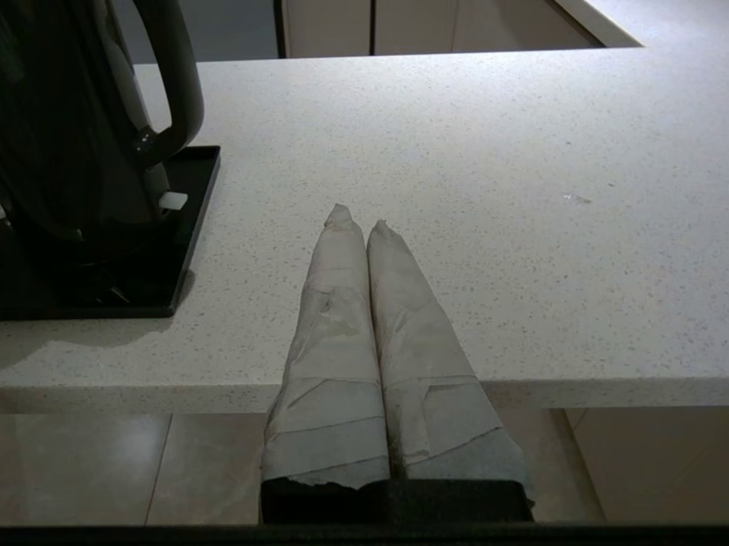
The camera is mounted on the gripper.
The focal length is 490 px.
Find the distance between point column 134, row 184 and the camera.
Depth: 37.1 centimeters.
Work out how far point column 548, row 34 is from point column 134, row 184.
roughly 108.8 centimeters
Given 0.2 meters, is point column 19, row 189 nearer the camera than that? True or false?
false
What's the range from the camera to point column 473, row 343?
Roughly 36.2 centimeters from the viewpoint.
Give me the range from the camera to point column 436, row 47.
Point column 436, row 47 sits about 185.2 centimeters away.
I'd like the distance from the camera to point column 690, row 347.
Around 36.9 centimeters.
